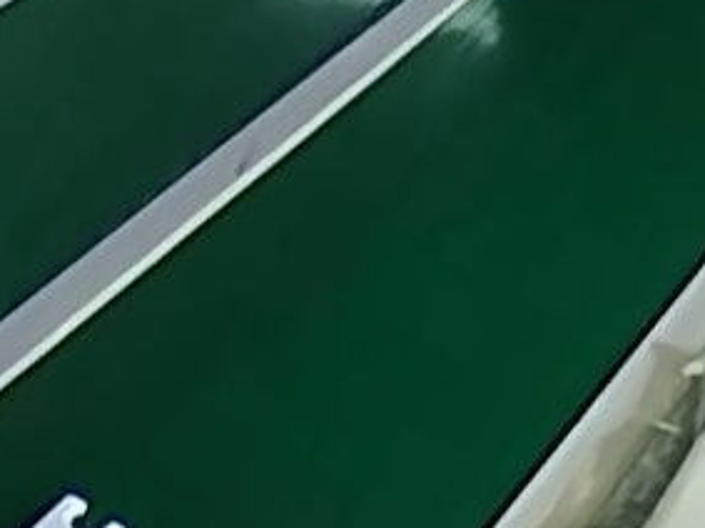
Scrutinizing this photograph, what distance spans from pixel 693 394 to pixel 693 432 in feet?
0.087

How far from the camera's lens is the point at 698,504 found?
78.6 cm

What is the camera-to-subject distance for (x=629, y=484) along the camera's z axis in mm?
813

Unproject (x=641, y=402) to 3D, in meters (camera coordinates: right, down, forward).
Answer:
(0.163, 0.078, 0.855)

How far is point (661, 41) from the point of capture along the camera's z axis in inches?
57.61

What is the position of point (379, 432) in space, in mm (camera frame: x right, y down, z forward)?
(20, 128, 1144)

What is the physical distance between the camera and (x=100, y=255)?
3.337ft

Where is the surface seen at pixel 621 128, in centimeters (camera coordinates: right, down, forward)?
(27.0, -13.7, 151.7)

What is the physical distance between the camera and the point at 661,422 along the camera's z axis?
84.0 cm

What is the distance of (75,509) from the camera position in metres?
0.807

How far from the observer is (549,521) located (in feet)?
2.666

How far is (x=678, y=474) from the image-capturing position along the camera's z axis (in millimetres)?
800

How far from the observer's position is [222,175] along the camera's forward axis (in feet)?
3.467
